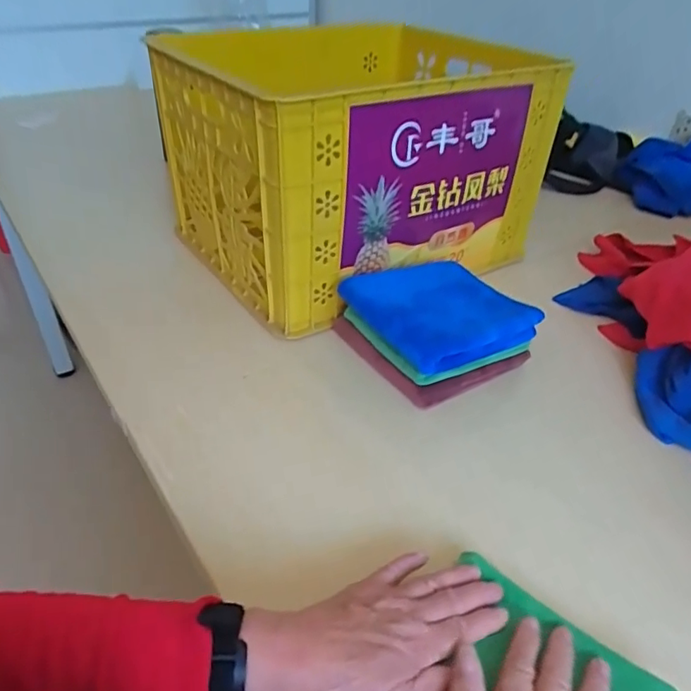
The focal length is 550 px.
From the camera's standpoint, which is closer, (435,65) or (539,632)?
(539,632)

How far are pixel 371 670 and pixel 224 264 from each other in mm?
624

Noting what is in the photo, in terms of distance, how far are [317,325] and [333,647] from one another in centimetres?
45.3

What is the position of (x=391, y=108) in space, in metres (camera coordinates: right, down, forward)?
(0.052, -0.268, 0.626)

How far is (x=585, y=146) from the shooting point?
146.5cm

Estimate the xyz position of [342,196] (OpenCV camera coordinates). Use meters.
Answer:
(-0.004, -0.175, 0.648)

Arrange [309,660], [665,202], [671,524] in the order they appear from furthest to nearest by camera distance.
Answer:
[665,202] → [671,524] → [309,660]

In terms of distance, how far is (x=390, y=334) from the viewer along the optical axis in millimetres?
593

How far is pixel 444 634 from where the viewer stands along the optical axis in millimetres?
367

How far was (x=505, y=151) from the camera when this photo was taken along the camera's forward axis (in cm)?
79.0

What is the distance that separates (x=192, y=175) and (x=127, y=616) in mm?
671

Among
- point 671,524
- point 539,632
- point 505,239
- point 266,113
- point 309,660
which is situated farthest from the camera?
point 505,239

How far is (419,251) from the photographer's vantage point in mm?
768

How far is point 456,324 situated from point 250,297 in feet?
1.009

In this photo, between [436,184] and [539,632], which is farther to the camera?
[436,184]

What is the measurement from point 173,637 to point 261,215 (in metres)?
0.474

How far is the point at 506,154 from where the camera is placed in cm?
79.3

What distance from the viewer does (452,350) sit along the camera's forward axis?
58.0 cm

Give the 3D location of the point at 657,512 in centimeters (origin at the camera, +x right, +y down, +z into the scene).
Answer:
(30.1, 16.1, 53.2)

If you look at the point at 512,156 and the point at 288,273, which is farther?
the point at 512,156

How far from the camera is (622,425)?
609 millimetres

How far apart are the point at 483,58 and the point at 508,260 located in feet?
1.245

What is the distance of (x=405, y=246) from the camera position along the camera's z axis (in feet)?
2.449
